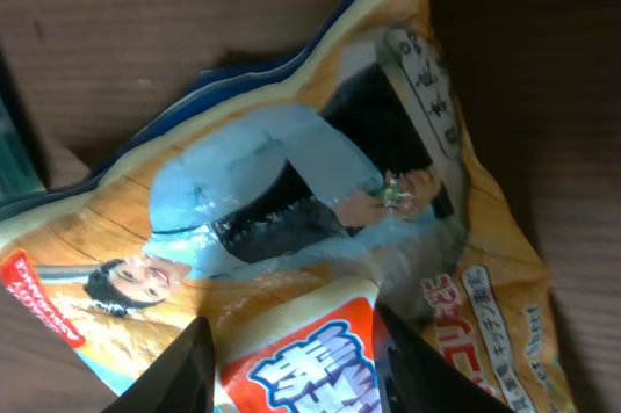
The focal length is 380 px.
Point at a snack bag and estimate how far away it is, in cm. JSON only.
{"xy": [298, 201], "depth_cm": 8.0}
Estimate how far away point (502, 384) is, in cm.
9.3
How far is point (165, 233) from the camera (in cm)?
8.4
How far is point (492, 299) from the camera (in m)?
0.089
